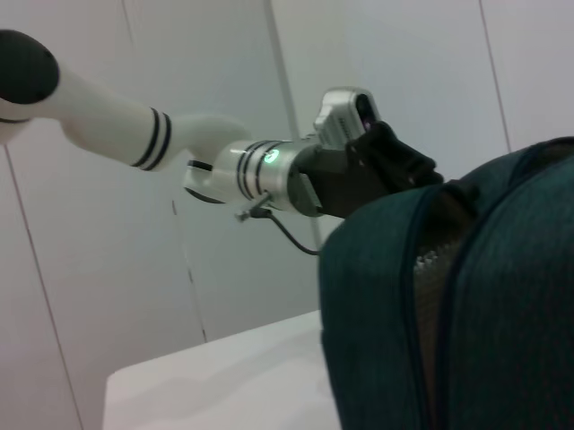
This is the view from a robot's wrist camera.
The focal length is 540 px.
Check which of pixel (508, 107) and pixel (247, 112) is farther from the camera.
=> pixel (247, 112)
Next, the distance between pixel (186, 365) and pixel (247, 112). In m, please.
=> 0.83 m
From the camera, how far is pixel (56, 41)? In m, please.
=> 1.29 m
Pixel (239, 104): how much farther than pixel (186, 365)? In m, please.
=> 0.70 m
